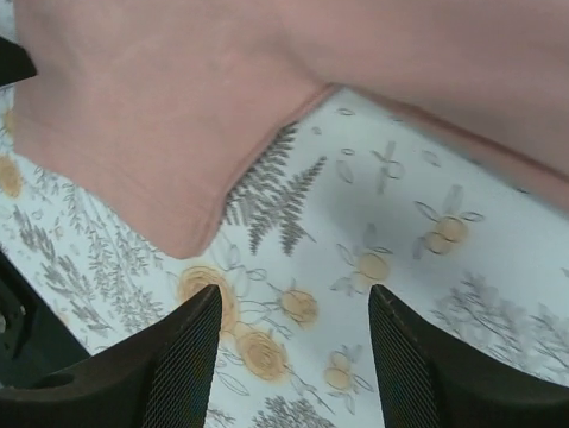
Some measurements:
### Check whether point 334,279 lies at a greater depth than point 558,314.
yes

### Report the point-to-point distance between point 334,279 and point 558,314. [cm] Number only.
8.7

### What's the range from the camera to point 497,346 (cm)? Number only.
17.3

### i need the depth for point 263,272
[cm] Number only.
22.4

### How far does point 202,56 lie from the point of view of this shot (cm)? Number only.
21.4

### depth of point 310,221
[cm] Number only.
20.4

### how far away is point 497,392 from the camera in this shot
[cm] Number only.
6.5

